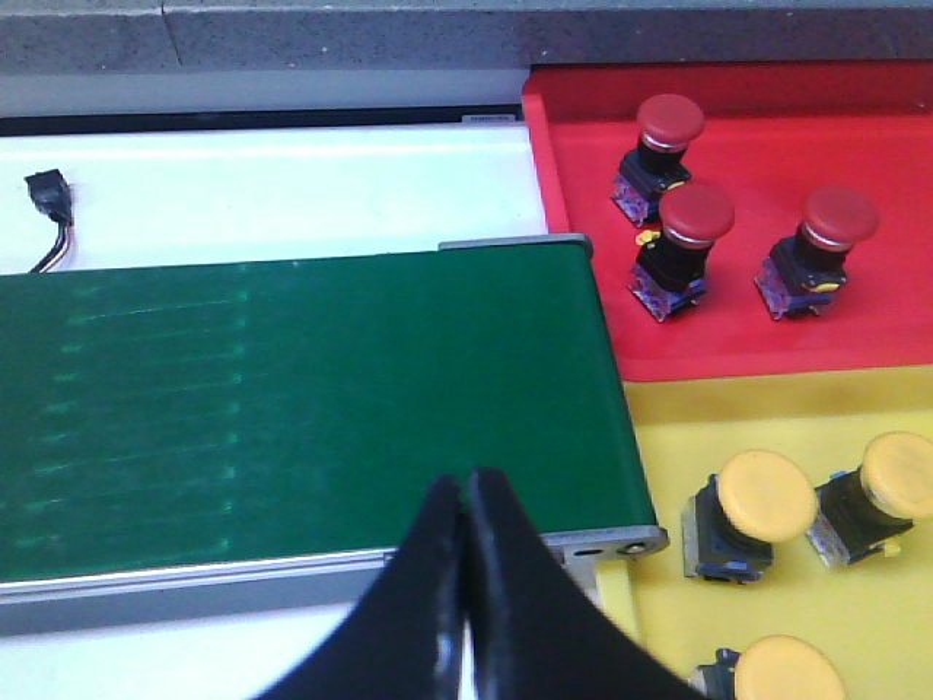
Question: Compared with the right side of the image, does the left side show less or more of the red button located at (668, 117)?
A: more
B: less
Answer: B

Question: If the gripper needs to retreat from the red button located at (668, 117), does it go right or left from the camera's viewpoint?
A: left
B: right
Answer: A

